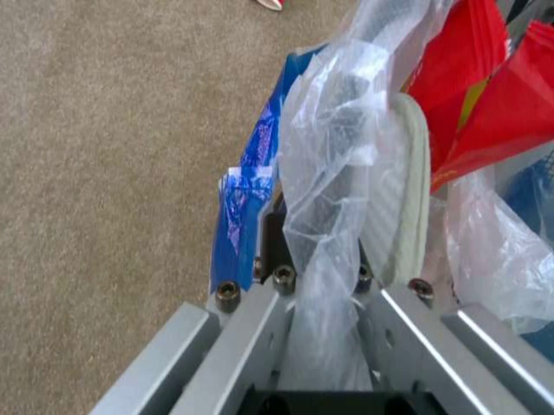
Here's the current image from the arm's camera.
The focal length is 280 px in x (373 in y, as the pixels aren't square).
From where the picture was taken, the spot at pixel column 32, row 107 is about 37.6 centimetres away.
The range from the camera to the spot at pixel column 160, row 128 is 40.2 centimetres.
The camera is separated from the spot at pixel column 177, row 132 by 40.6 centimetres.
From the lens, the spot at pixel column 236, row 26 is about 48.8 centimetres away.
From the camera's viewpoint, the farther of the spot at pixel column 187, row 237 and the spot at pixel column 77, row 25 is the spot at pixel column 77, row 25.
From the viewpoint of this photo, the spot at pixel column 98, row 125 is 38.6 centimetres away.
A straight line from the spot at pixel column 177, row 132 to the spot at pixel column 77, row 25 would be 20.6 centimetres long.
